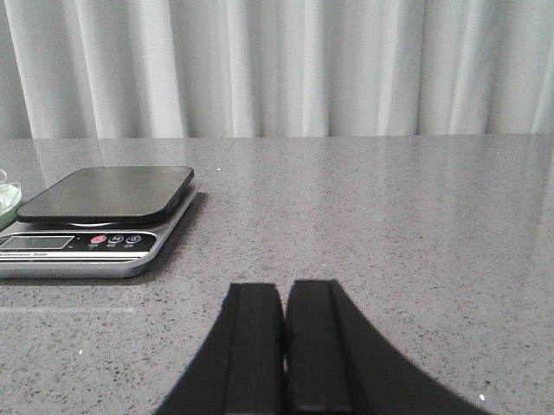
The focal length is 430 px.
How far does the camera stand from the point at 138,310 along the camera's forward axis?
0.966 feet

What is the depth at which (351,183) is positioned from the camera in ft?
1.75

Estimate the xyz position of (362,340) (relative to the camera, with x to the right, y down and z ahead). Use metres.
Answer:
(0.016, 0.026, 0.079)

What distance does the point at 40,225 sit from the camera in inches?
14.91

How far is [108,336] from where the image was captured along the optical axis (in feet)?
0.89

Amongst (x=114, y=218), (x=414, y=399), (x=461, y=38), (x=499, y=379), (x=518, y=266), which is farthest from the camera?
(x=461, y=38)

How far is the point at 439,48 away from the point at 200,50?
412mm

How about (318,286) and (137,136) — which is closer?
(318,286)

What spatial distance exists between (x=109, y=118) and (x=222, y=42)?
257 millimetres

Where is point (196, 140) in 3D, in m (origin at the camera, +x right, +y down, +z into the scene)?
(-0.144, -0.105, 0.782)

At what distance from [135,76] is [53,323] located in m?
0.61

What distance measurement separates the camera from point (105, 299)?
0.31m

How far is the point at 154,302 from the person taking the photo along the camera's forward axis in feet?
1.00

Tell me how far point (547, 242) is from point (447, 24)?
1.536 feet

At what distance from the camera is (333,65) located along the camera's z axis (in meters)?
0.75

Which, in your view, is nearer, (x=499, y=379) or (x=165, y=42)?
(x=499, y=379)

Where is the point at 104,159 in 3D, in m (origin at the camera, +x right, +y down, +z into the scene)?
(-0.268, -0.060, 0.676)

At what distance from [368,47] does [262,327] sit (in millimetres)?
725

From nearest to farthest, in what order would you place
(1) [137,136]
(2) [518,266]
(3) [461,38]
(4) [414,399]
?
(4) [414,399], (2) [518,266], (3) [461,38], (1) [137,136]

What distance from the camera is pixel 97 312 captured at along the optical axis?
295 millimetres

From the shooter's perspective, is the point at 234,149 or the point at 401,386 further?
the point at 234,149

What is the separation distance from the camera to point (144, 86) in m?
0.80
